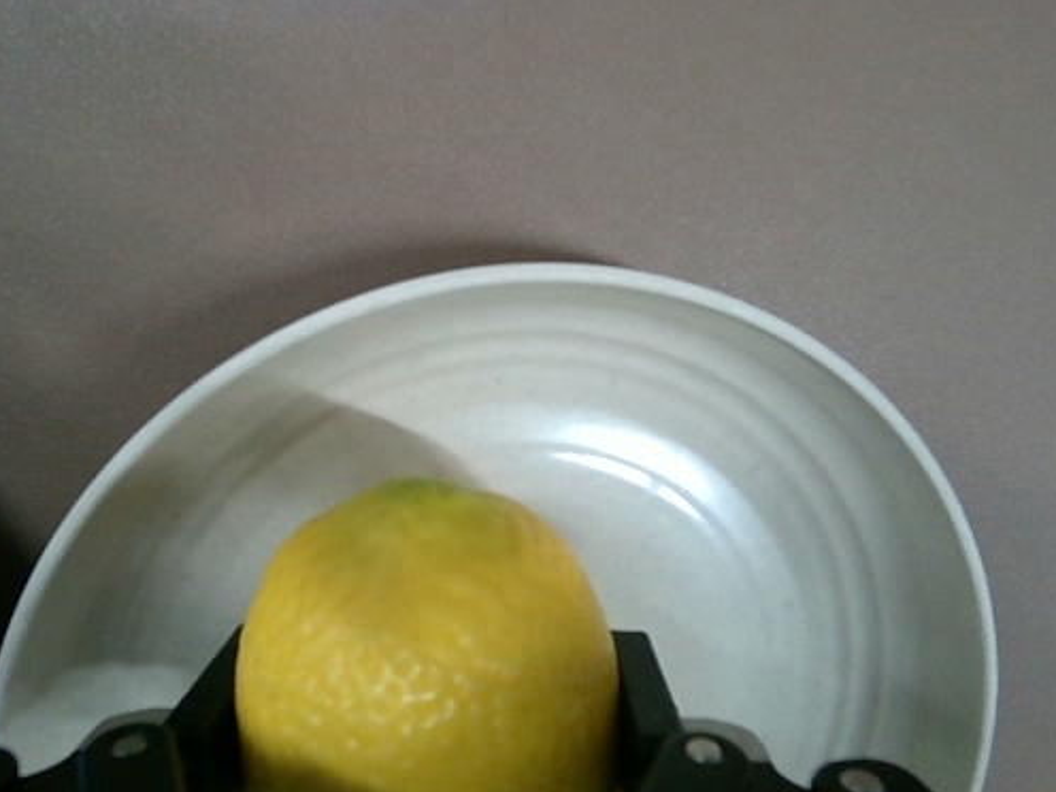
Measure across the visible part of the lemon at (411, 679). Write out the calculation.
True size: about 5.6 cm
Edge pixels: (237, 679), (616, 679)
Size in pixels = 616 - 237 = 379 px
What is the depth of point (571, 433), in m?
0.156
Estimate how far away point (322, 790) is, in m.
0.108
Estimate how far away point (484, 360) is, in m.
0.148
